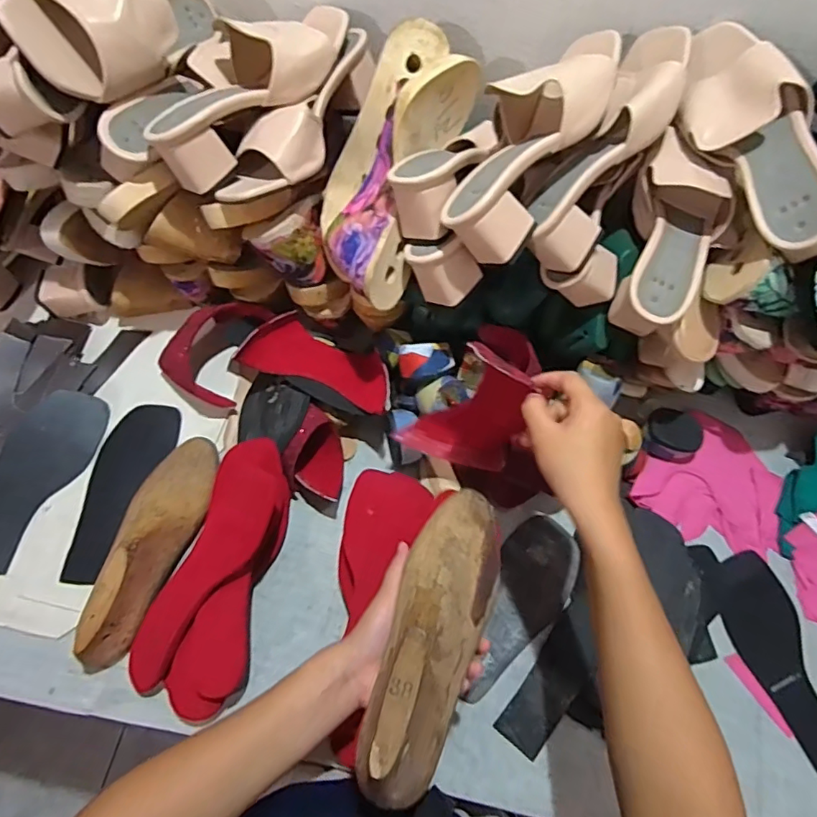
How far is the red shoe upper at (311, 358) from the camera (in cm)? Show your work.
Opposite edges: (244, 342), (388, 410)
Real size: about 17.6 cm
Size in pixels = sqrt((388 - 244)^2 + (410 - 342)^2) = 159 px
Focal length: about 550 px
Distance = focal length * real size / size in pixels = 550 * 17.6 / 159 = 60.9 cm
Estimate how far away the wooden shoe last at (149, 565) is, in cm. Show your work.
Opposite edges: (208, 439), (78, 660)
Real size: about 26.0 cm
Size in pixels = sqrt((208 - 78)^2 + (660 - 439)^2) = 256 px
Distance = focal length * real size / size in pixels = 550 * 26.0 / 256 = 55.9 cm
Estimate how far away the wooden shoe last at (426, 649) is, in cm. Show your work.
Opposite edges: (470, 488), (383, 808)
Real size: about 25.2 cm
Size in pixels = sqrt((470 - 383)^2 + (808 - 488)^2) = 332 px
Distance = focal length * real size / size in pixels = 550 * 25.2 / 332 = 41.7 cm
